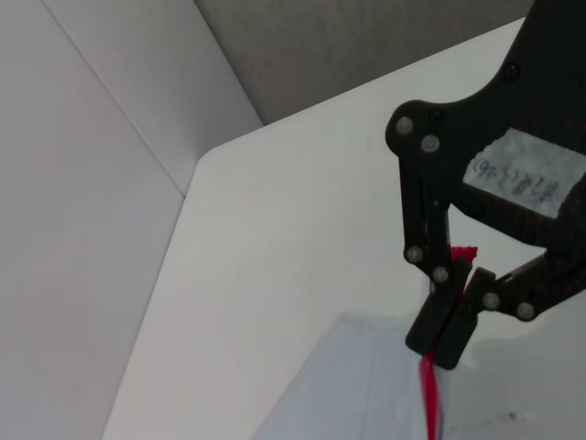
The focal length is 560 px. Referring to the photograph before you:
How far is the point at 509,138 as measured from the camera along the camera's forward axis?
87 mm

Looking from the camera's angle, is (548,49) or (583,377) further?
(583,377)

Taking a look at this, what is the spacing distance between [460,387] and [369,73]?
0.53 metres

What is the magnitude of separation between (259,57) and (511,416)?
0.58m

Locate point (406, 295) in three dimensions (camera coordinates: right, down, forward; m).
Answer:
(0.071, 0.044, 0.335)

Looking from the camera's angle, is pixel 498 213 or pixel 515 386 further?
pixel 515 386

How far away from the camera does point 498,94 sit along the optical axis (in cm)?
8.6

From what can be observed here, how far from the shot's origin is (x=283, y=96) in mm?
781

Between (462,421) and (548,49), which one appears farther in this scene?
(462,421)

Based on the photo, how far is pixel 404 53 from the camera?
0.70 metres

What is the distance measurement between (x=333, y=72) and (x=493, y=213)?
0.68m

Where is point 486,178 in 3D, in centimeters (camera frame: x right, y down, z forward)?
(3.1, -0.7, 8.8)

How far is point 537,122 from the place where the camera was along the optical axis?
0.09 m

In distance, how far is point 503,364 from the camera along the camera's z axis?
0.903 ft

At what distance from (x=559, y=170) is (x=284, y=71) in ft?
2.27

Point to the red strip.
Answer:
(430, 402)

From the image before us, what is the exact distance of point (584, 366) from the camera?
248 mm

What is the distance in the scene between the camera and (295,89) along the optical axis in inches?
30.24
